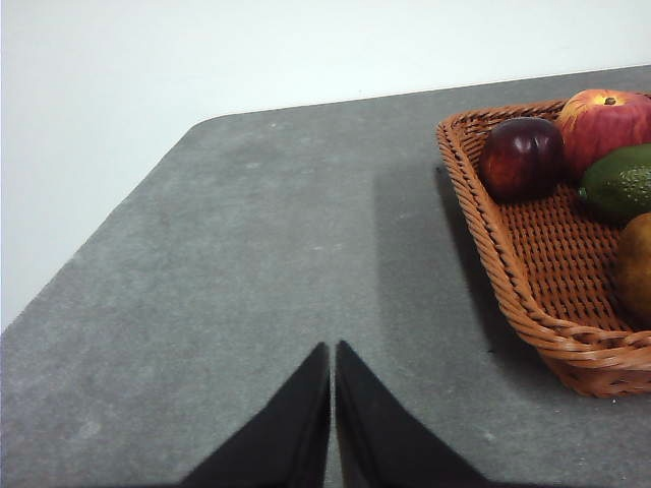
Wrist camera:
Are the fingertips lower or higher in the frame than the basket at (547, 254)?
In the frame, the fingertips appear lower than the basket at (547, 254).

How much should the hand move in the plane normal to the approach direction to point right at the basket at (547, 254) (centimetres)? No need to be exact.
It's 14cm right and 4cm down.

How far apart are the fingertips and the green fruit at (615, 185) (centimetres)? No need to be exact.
Around 27cm to the green fruit at (615, 185).

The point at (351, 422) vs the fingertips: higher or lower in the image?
The point at (351, 422) is lower in the image.

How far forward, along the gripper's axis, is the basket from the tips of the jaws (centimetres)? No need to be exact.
18cm more.

